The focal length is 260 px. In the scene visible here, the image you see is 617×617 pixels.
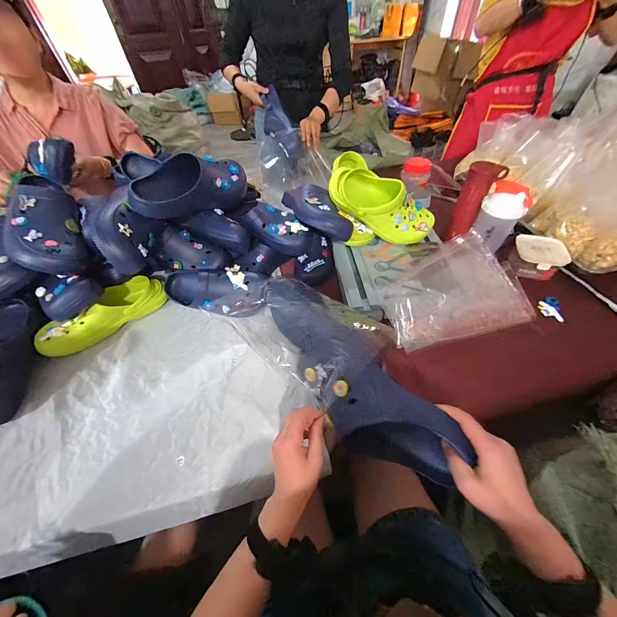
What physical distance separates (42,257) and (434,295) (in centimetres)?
83.1

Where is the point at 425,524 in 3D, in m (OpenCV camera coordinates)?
(0.218, 0.401, 0.489)

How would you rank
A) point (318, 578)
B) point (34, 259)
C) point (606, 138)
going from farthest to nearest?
point (606, 138) > point (34, 259) > point (318, 578)

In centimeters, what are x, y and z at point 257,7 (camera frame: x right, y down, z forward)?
(-19.3, -112.7, 98.5)

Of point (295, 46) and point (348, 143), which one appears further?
point (348, 143)

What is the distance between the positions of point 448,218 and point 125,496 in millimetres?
1053

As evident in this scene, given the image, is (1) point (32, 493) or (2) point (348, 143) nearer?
(1) point (32, 493)

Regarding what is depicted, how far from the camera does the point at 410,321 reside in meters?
0.567

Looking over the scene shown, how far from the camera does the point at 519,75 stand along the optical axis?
1071 mm

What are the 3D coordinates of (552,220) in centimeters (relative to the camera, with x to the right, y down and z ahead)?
(69.1, -25.0, 74.4)

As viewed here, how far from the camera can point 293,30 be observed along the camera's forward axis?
1.001m

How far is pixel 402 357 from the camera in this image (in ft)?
1.836

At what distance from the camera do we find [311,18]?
3.217 ft

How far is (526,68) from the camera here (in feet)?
3.442

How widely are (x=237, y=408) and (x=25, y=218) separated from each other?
58.7cm

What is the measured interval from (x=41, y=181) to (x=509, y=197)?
1.172 meters

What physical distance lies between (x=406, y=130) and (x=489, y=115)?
127.1 cm

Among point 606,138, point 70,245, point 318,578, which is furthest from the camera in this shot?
point 606,138

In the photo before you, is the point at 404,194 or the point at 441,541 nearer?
the point at 441,541

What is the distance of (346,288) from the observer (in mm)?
629

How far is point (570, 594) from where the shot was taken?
281 millimetres

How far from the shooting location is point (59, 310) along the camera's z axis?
569 mm

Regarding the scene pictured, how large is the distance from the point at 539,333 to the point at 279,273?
689 millimetres
